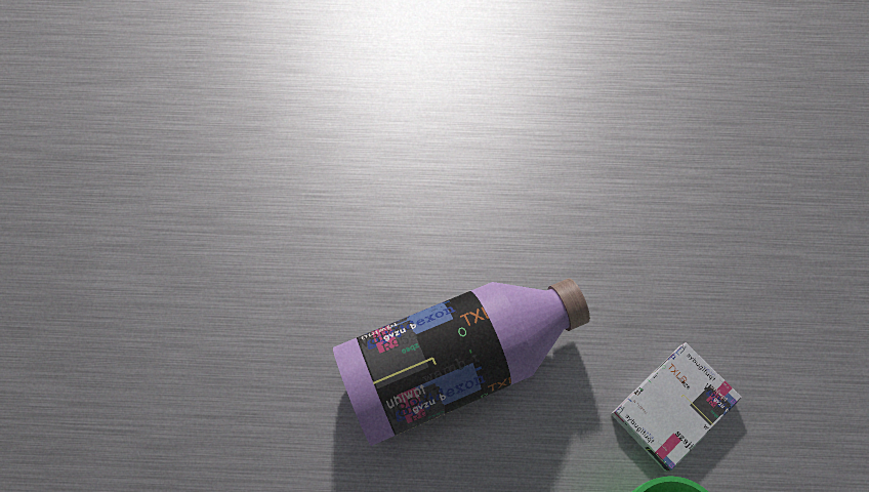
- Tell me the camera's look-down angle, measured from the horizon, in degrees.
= 70
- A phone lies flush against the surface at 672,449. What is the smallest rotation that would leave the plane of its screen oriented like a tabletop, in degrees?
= 0
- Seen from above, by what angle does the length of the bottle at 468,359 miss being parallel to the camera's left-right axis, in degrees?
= 23
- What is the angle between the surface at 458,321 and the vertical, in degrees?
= 70
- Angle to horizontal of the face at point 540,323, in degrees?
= 36
